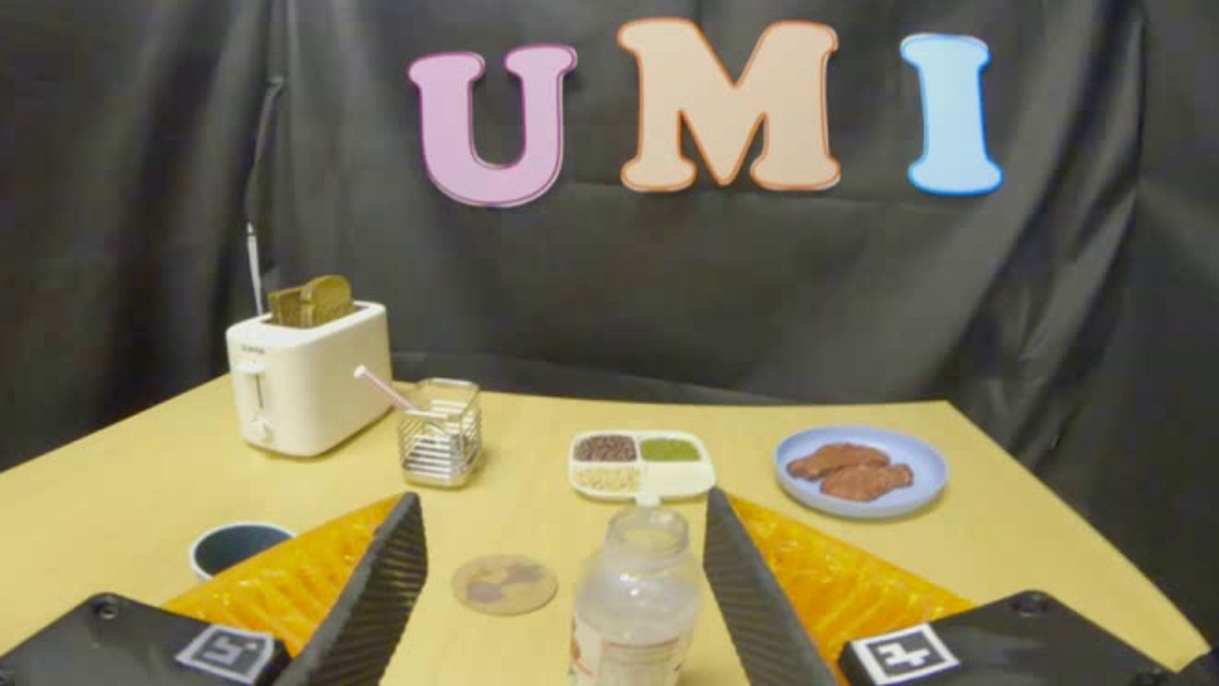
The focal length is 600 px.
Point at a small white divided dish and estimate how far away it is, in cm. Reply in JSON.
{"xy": [661, 476], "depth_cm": 58.4}
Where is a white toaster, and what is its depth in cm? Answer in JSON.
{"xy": [301, 397], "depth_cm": 58.9}
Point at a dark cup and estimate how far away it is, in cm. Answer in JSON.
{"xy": [227, 544], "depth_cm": 31.2}
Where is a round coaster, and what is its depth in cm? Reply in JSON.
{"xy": [506, 587], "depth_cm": 40.7}
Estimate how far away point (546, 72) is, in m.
0.96
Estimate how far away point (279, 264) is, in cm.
110.5
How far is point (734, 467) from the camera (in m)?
0.62
